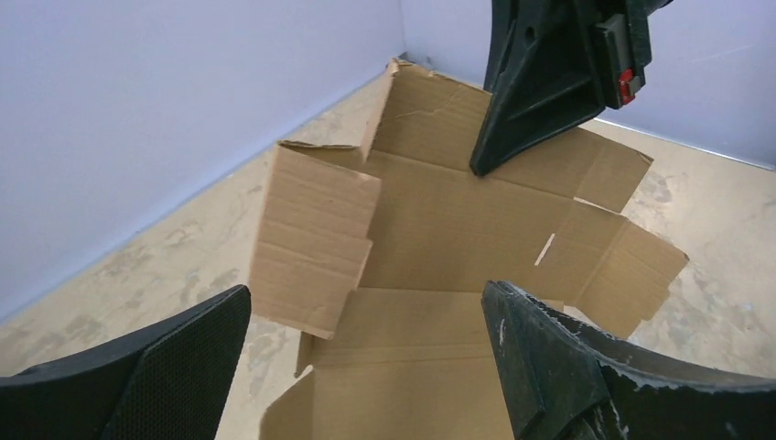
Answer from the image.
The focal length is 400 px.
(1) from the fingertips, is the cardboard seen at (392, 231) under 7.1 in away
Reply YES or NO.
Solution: YES
